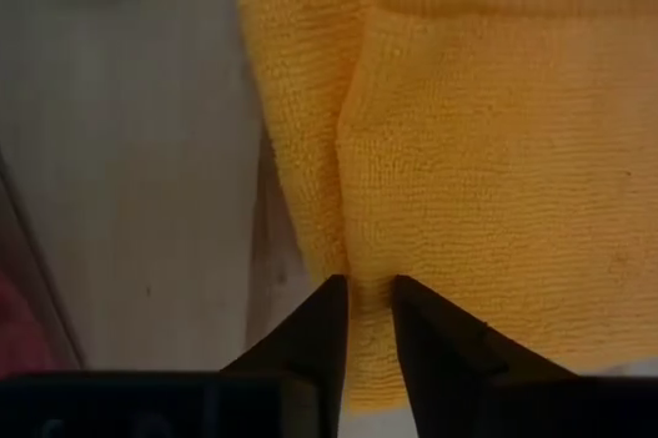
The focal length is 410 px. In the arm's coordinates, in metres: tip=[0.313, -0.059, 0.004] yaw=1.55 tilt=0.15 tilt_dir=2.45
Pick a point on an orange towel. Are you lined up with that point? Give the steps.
Orange towel: pixel (368, 281)
Where the gripper would land: (377, 298)
Gap right in the image ≈ -0.003 m
Gap up in the image ≈ 0.006 m
Image right, in the arm's axes = (cos(yaw), sin(yaw)) = (cos(1.55), sin(1.55)) = (0.021, 1.000)
Image up, in the arm's axes = (-sin(yaw), cos(yaw)) = (-1.000, 0.021)
Move = gap right × image right + gap up × image up = -0.003 × (0.021, 1.000) + 0.006 × (-1.000, 0.021) = (-0.006, -0.003) m
Target = tip + move = (0.313, -0.059) + (-0.006, -0.003) = (0.307, -0.062) m
Distance to move = √((-0.006)² + (-0.003)²) = 0.007 m
Lined up (within 0.02 m)? 0.007 < 0.02, so yes
